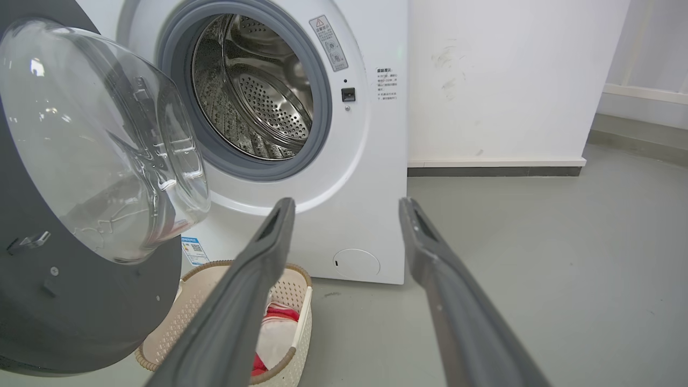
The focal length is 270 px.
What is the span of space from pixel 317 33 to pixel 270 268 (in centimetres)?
41.3

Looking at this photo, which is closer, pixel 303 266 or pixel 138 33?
pixel 138 33

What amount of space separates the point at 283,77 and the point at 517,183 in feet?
3.060

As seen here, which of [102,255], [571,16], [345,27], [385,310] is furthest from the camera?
[571,16]

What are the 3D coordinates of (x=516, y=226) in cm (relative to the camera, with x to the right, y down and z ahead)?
(54.4, 11.4, 81.4)

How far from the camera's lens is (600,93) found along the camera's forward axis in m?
0.843

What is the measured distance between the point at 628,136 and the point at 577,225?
71.6 centimetres

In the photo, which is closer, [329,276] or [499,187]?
[329,276]

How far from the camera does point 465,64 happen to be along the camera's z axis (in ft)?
2.890

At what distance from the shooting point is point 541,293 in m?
0.613

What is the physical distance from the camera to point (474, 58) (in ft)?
2.844

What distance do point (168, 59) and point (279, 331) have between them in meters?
0.569

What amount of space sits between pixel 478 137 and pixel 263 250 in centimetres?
108.3

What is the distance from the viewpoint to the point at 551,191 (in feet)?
3.071

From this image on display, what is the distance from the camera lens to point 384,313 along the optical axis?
0.623 meters

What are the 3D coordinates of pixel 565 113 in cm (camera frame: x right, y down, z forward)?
(78.0, -26.4, 89.7)

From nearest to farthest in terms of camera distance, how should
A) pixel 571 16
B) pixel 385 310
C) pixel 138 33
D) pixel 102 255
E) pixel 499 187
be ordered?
pixel 102 255, pixel 138 33, pixel 385 310, pixel 571 16, pixel 499 187

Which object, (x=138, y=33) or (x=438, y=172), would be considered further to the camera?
(x=438, y=172)

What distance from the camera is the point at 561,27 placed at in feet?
2.539

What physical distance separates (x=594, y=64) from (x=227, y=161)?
1.127 meters

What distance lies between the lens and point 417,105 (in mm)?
976

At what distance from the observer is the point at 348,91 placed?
0.440m

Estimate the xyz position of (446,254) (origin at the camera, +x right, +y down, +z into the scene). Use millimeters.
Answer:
(32, 19, 79)
